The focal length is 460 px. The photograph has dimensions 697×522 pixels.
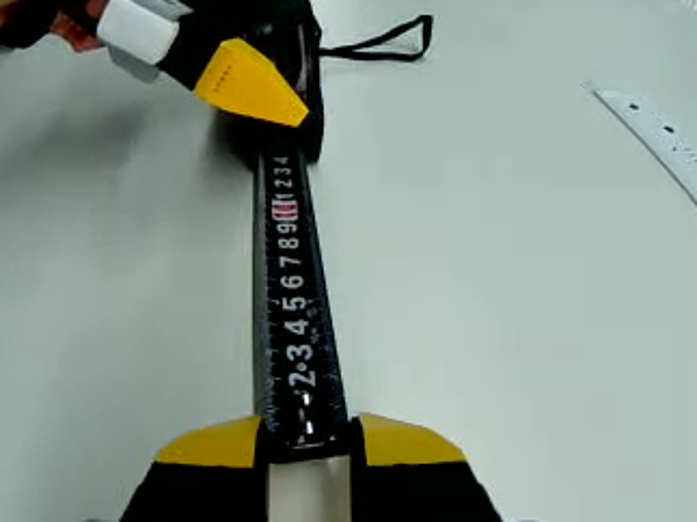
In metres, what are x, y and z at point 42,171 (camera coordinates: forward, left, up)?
(0.226, 0.184, 0.049)

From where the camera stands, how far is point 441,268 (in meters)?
0.184

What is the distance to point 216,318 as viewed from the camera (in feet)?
0.543

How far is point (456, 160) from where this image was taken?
234 mm

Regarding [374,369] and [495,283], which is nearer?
[374,369]

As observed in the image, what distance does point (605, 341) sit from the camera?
159 mm

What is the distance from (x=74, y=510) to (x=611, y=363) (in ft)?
0.636

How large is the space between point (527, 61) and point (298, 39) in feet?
0.752

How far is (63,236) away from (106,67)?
0.708 ft

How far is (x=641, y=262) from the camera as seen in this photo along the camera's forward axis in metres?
0.185

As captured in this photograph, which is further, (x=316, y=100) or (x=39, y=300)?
(x=316, y=100)

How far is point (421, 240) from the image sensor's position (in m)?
0.194

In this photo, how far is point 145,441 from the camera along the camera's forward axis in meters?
0.131

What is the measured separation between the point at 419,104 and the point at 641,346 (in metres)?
0.195

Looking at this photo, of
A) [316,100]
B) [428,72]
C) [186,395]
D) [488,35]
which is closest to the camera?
[186,395]

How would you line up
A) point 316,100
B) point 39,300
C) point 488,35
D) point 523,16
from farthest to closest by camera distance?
point 523,16 → point 488,35 → point 316,100 → point 39,300

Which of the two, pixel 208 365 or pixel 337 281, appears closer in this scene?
pixel 208 365

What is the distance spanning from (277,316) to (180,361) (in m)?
0.039

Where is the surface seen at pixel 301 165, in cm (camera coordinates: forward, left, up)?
(21.2, 2.2, 4.6)

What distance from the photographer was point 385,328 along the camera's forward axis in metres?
0.165

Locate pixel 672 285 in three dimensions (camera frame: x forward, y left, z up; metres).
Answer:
(0.175, -0.152, -0.017)

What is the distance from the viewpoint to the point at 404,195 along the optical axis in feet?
0.703

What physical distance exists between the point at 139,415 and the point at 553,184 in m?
0.218
